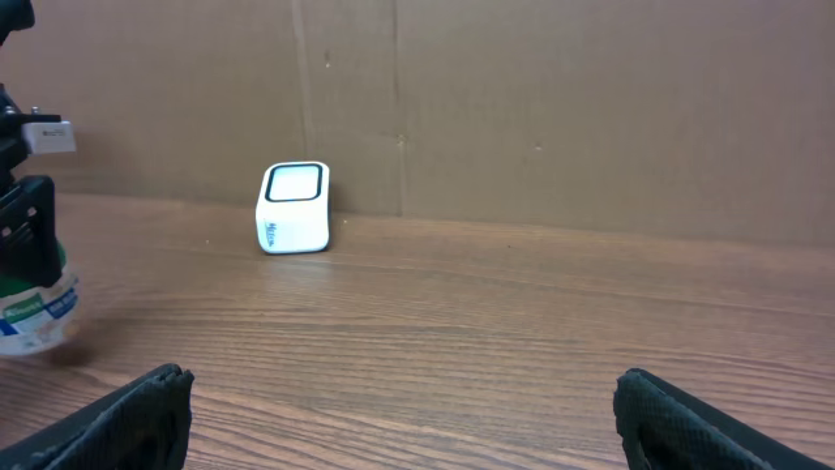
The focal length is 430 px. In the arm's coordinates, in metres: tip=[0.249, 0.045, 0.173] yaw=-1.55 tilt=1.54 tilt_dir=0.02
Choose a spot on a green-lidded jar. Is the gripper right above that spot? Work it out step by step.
Green-lidded jar: at (39, 308)
Going straight down, the gripper lands: below the image
Gap right in the image ≈ -0.280 m
Gap up in the image ≈ 0.182 m
Image right, in the arm's axes = (cos(yaw), sin(yaw)) = (cos(-1.55), sin(-1.55)) = (0.021, -1.000)
Image up, in the arm's axes = (-sin(yaw), cos(yaw)) = (1.000, 0.021)
Move = gap right × image right + gap up × image up = -0.280 × (0.021, -1.000) + 0.182 × (1.000, 0.021) = (0.176, 0.284) m
New position = tip + move = (0.249, 0.045) + (0.176, 0.284) = (0.425, 0.329) m
Length of the move = √(0.176² + 0.284²) = 0.334 m
Lined up (within 0.02 m)? 0.334 ≥ 0.02, so no
